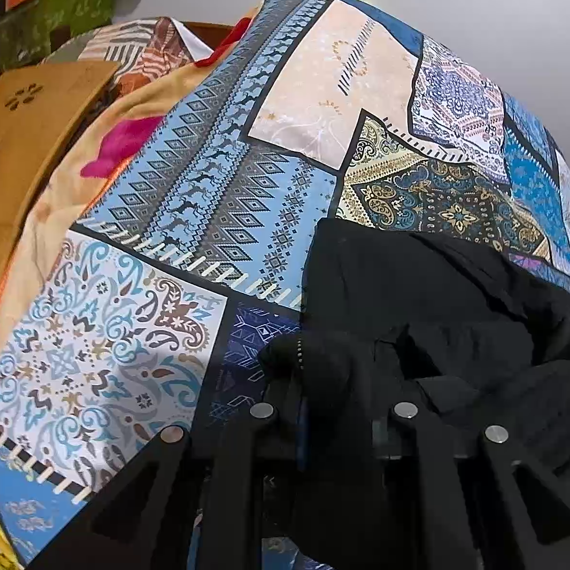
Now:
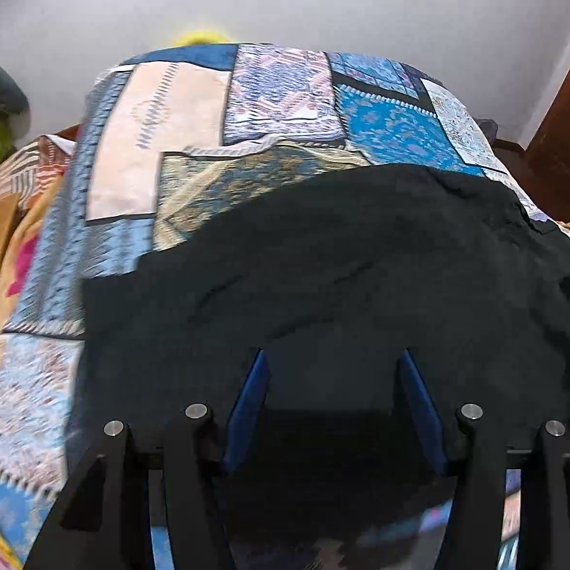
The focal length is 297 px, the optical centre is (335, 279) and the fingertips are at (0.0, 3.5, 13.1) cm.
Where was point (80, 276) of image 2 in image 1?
[226, 201]
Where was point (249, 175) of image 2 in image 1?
[440, 183]
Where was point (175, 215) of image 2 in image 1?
[364, 186]
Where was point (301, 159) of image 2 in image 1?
[497, 199]
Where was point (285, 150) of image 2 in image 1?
[479, 178]
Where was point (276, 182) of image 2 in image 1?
[475, 209]
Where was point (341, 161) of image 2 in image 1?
[527, 221]
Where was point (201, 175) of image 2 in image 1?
[394, 156]
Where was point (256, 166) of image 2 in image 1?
[447, 177]
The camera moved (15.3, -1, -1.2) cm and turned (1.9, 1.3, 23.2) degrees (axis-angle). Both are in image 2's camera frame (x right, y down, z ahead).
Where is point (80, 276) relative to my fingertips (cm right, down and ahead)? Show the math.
Match in image 1: (226, 201)
Lens distortion: too large to triangulate
Estimated depth ≈ 21.0 cm
Right of the camera ≈ -24.9 cm
Down from the camera ≈ -0.3 cm
Offset = (right, down, depth) - fingertips = (-24.9, -0.3, 21.0) - (0.0, 3.5, 13.1) = (-24.9, -3.8, 7.9) cm
Would the fingertips close on that exact spot? no
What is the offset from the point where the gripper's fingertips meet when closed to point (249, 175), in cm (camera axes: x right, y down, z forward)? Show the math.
Match in image 1: (440, 183)
Lens distortion: too large to triangulate
Estimated depth ≈ 30.4 cm
Right of the camera ≈ -9.5 cm
Down from the camera ≈ -11.5 cm
Offset = (right, down, depth) - fingertips = (-9.5, -11.5, 30.4) - (0.0, 3.5, 13.1) = (-9.5, -15.0, 17.3) cm
Would the fingertips close on that exact spot? no
